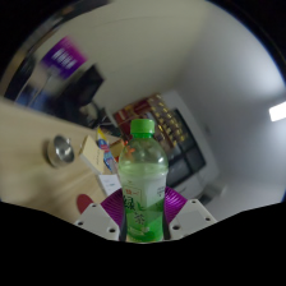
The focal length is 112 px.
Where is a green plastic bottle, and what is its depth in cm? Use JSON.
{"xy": [143, 179], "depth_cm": 9.5}
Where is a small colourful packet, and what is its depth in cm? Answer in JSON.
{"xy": [106, 151], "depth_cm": 72.6}
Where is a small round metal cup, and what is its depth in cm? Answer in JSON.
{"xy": [60, 150], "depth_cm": 24.1}
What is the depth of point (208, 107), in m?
2.50
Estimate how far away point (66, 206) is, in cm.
18.6
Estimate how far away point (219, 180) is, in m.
3.21
